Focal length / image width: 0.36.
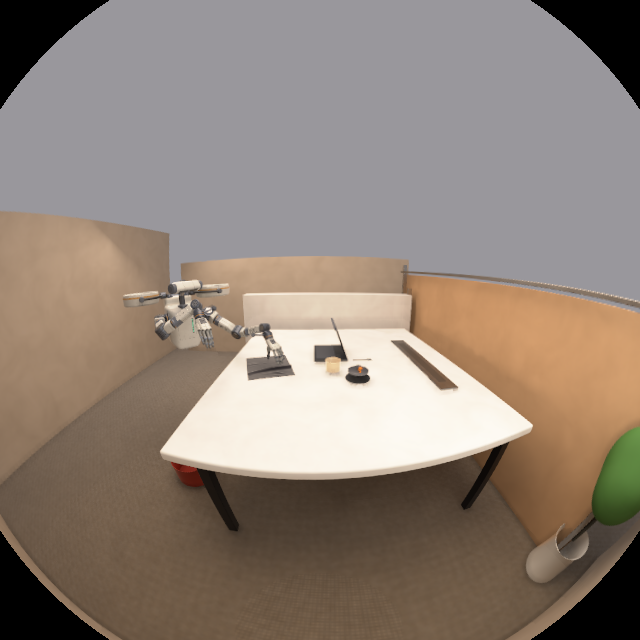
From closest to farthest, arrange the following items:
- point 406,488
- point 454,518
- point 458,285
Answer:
point 454,518, point 406,488, point 458,285

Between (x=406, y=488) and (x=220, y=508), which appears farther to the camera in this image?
(x=406, y=488)

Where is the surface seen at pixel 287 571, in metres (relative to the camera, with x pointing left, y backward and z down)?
(0.163, -0.651, 1.262)

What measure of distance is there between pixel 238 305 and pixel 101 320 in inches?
86.88

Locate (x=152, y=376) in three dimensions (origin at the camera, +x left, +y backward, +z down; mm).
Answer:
(2425, -2663, 818)

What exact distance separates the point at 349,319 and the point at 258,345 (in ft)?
3.90

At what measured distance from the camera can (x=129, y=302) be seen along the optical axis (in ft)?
3.86

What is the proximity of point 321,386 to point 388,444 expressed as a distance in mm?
558

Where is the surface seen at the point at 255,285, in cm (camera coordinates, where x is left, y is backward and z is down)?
(104.5, -361.5, -55.9)

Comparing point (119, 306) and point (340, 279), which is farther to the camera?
point (340, 279)

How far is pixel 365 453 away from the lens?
73.5 cm

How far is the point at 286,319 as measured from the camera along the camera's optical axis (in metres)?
2.69

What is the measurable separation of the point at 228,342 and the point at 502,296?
152.68 inches

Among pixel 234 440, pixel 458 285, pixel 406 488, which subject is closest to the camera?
pixel 234 440

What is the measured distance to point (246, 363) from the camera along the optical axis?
61.21 inches

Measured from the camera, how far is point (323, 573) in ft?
2.12

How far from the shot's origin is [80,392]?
4.955 ft

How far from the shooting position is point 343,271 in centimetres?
360.8

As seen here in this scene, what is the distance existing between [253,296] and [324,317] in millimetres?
870

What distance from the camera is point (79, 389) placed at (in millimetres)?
1503

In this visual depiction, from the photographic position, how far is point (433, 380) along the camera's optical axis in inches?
49.07

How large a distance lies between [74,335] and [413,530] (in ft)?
11.47

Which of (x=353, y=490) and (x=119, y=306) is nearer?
(x=353, y=490)
